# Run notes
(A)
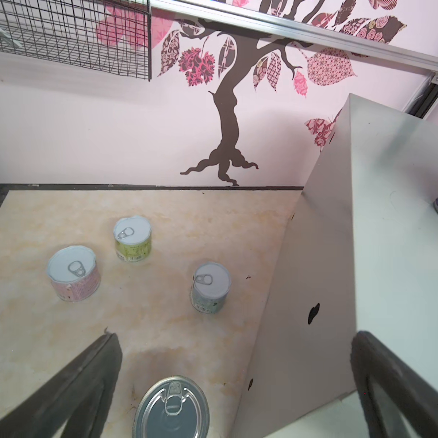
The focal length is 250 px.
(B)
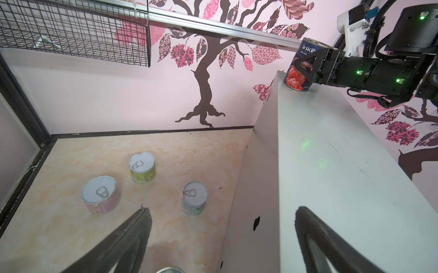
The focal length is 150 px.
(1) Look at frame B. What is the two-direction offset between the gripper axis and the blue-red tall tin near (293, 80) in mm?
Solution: Right 197mm; up 16mm
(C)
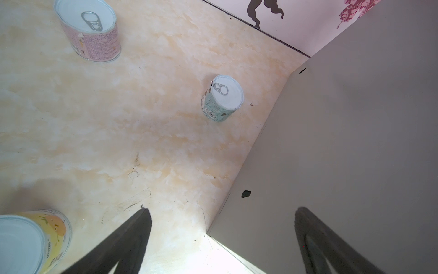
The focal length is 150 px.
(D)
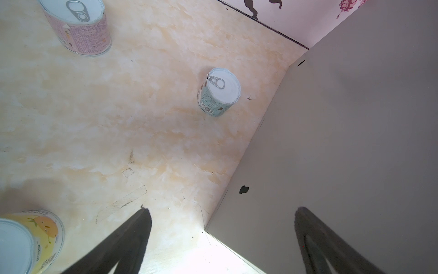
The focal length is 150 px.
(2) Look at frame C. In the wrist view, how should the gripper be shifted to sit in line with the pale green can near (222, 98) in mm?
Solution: Right 7mm; up 5mm
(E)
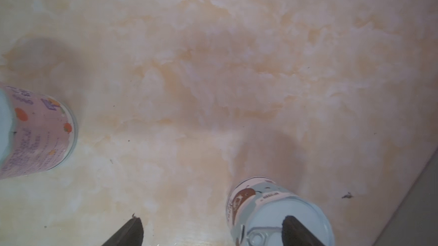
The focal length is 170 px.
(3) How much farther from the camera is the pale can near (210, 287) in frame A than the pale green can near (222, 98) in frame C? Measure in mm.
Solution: 161mm
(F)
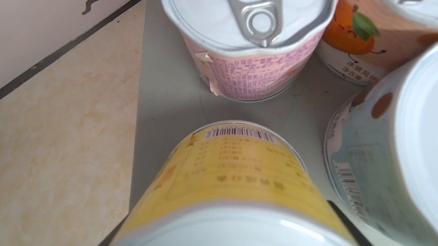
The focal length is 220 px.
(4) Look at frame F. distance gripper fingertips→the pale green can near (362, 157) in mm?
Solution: Around 60mm
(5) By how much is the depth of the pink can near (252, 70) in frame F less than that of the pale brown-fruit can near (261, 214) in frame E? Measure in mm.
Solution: 40mm
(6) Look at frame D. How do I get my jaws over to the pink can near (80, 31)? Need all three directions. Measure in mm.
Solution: Left 203mm; up 109mm; forward 201mm
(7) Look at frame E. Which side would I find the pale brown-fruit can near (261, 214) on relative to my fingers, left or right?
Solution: Right
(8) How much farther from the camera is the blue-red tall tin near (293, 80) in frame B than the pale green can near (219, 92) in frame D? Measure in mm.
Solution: 116mm
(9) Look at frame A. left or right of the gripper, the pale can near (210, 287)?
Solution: Left
